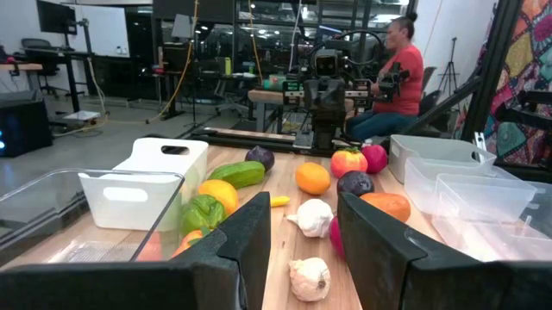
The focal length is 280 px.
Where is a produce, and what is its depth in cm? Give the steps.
Location: (309, 271)
Edge pixels: (290, 282), (330, 277)
Span in pixels = sqrt((330 - 290)**2 + (282 - 277)**2) = 40 px
True span ~ 4.3 cm
Distance = focal length * true span / span in pixels = 280 * 4.3 / 40 = 30.1 cm
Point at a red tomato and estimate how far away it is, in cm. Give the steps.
Location: (349, 160)
Edge pixels: (330, 166), (364, 158)
Span in pixels = sqrt((364 - 330)**2 + (166 - 158)**2) = 35 px
True span ~ 7.5 cm
Distance = focal length * true span / span in pixels = 280 * 7.5 / 35 = 60.0 cm
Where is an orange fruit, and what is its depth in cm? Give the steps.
Location: (313, 179)
Edge pixels: (296, 173), (329, 184)
Span in pixels = sqrt((329 - 296)**2 + (184 - 173)**2) = 35 px
True span ~ 6.7 cm
Distance = focal length * true span / span in pixels = 280 * 6.7 / 35 = 53.6 cm
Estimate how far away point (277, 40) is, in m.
3.975
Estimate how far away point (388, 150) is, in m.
0.742
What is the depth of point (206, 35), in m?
3.937
